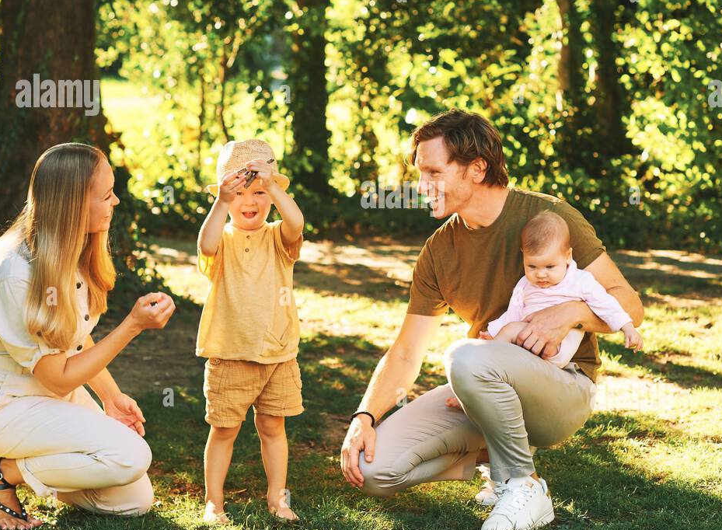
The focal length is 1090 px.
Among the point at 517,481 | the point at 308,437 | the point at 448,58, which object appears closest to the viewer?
the point at 517,481

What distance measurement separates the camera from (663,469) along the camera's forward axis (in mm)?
4483

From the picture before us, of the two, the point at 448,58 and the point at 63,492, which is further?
the point at 448,58

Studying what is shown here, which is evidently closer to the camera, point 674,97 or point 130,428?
point 130,428

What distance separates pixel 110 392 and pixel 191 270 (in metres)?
4.45

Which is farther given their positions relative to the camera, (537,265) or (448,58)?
(448,58)

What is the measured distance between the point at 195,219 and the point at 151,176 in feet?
2.50

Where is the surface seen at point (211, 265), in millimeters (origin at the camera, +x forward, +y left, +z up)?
(4073, 556, -1)

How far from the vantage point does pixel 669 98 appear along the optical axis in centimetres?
936

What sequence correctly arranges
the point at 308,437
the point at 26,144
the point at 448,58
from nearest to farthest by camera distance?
the point at 308,437 < the point at 26,144 < the point at 448,58

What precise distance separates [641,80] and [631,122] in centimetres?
53

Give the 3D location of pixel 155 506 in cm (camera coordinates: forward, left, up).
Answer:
(420, 78, -91)

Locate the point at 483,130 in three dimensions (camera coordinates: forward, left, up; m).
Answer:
(3.90, -0.44, 0.48)

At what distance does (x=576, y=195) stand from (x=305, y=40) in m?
2.89

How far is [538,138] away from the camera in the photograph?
32.0ft

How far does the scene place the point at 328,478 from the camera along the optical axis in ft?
15.1

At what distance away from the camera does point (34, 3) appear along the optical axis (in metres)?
7.11

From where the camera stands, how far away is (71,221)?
3.81 m

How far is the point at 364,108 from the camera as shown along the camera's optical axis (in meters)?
10.6

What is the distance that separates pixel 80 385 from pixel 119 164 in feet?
14.1

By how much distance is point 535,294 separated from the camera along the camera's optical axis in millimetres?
3875

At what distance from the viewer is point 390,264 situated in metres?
8.98

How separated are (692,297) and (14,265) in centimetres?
518
